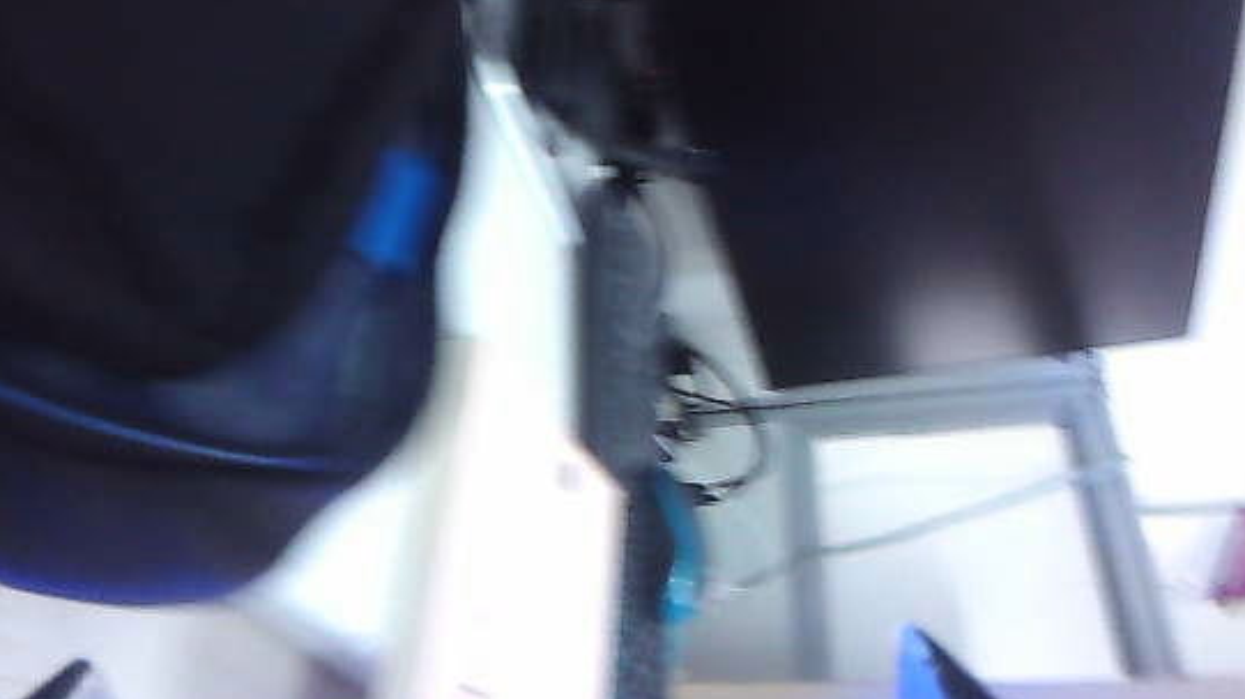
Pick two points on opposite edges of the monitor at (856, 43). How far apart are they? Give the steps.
Actual size ~ 32.1 cm
Endpoints: (652, 43), (1236, 43)
Apparent size = 1236 - 652 = 584 px
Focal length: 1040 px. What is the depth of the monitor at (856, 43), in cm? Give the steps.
Distance = focal length * actual size / apparent size = 1040 * 32.1 / 584 = 57.2 cm
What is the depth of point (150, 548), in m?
0.191
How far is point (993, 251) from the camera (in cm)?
71.5
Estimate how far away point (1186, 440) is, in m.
1.149
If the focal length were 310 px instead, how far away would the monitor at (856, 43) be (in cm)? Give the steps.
Distance = focal length * actual size / apparent size = 310 * 32.1 / 584 = 17.0 cm
